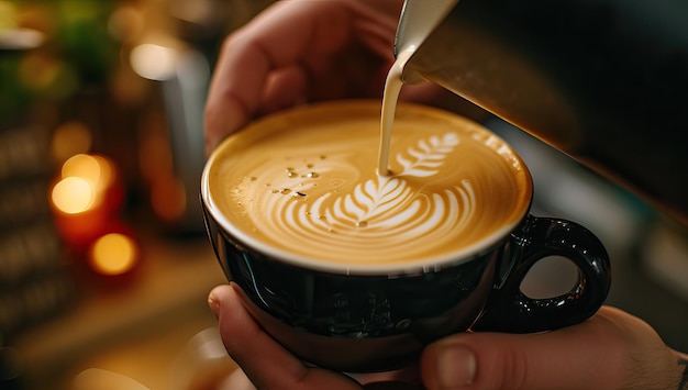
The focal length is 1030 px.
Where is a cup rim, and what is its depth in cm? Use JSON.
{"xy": [365, 268], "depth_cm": 31.8}
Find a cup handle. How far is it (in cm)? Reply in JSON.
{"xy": [555, 308], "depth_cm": 36.3}
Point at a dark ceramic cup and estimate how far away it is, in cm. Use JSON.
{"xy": [392, 290], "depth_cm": 32.0}
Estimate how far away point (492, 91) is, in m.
0.326
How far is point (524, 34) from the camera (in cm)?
30.6
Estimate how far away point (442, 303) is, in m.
0.329
